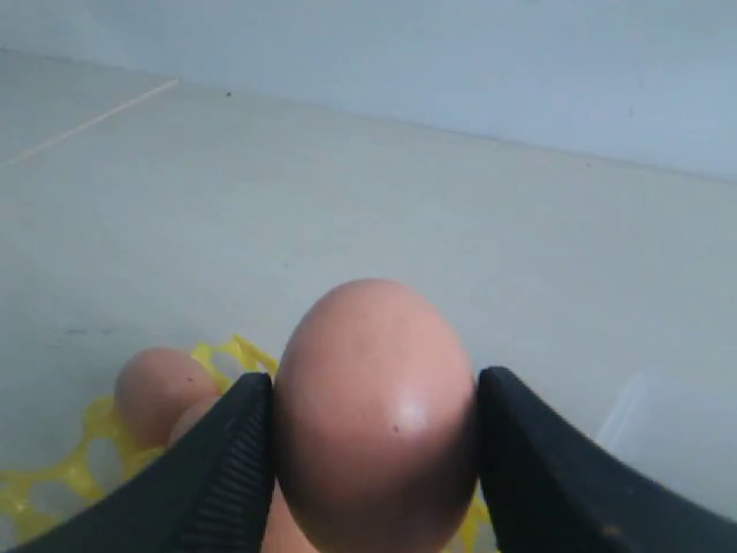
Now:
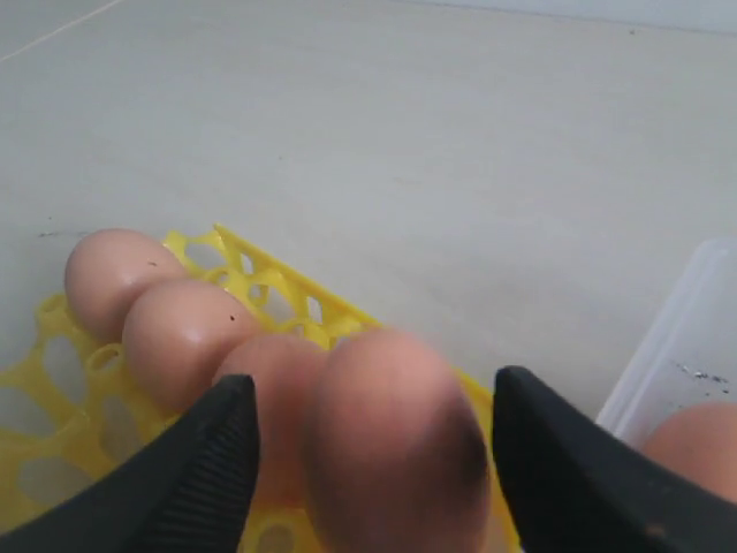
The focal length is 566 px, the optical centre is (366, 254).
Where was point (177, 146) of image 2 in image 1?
[194, 250]
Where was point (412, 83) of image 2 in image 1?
[402, 199]
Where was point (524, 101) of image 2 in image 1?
[497, 223]
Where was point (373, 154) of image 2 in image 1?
[368, 266]
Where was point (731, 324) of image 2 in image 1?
[664, 434]
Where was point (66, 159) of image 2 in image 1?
[91, 258]
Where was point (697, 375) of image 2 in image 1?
hidden
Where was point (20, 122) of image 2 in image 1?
[46, 219]
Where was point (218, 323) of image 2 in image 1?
hidden
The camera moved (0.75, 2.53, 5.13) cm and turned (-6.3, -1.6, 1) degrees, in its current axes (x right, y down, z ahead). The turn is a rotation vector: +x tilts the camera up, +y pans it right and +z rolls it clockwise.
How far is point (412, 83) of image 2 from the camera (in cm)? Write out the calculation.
Same point in image 1: (402, 199)
Lens distortion: small
Without the rotation = (402, 199) rotated by (6.3, 1.6, -1) degrees = (417, 134)
Disparity in y = 134 - 83 = 51 px
Pixels from centre = 134 - 254 = -120 px
Depth = (focal length * move down - pixels from centre * move ahead) / disparity = (566 * 2.53 - (-120) * 5.13) / 51 = (1431.98 - (-615.6)) / 51 = 2047.58 / 51 = 40.1 cm
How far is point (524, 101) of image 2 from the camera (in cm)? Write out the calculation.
Same point in image 1: (497, 223)
Lens distortion: small
Without the rotation = (497, 223) rotated by (6.3, 1.6, -1) degrees = (514, 157)
Disparity in y = 157 - 101 = 56 px
Pixels from centre = 157 - 254 = -97 px
Depth = (focal length * move down - pixels from centre * move ahead) / disparity = (566 * 2.53 - (-97) * 5.13) / 56 = (1431.98 - (-497.61)) / 56 = 1929.59 / 56 = 34.5 cm
